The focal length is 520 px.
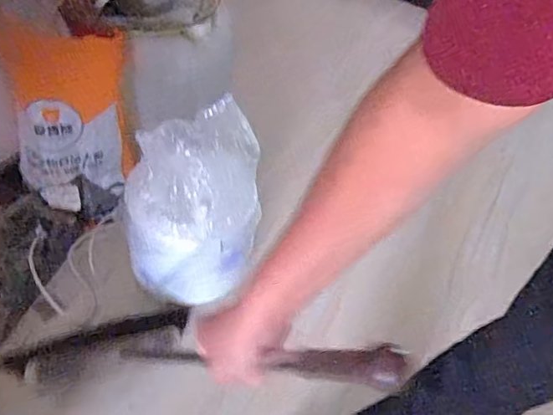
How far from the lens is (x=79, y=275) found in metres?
1.126

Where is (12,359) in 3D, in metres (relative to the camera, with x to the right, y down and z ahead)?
(-0.520, 0.299, 0.990)

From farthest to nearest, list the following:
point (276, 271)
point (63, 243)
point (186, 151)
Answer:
point (63, 243), point (186, 151), point (276, 271)

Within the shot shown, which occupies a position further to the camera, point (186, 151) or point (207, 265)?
point (207, 265)

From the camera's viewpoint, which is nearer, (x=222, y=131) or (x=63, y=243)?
(x=222, y=131)

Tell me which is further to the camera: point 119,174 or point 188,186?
point 119,174

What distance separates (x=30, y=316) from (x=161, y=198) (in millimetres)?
416

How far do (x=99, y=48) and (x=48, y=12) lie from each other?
11.0 centimetres

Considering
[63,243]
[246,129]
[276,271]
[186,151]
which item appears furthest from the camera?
[63,243]

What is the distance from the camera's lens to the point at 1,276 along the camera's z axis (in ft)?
3.459

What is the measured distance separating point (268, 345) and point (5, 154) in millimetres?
850

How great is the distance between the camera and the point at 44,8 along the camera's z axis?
0.902 m

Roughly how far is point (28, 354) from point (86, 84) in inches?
21.70

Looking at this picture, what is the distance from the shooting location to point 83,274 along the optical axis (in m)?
1.130

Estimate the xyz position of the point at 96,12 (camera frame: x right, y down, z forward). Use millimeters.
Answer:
(-334, -362, 942)

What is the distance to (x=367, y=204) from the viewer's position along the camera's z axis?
350 millimetres

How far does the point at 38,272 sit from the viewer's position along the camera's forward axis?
1.089 m

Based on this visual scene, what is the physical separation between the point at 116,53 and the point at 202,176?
0.338 m

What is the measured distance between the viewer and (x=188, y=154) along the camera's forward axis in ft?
2.884

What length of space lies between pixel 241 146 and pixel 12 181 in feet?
1.719

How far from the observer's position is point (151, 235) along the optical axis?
950mm

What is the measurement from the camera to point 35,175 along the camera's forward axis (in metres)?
1.080

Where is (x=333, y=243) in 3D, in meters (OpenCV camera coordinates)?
(0.040, 0.026, 0.371)
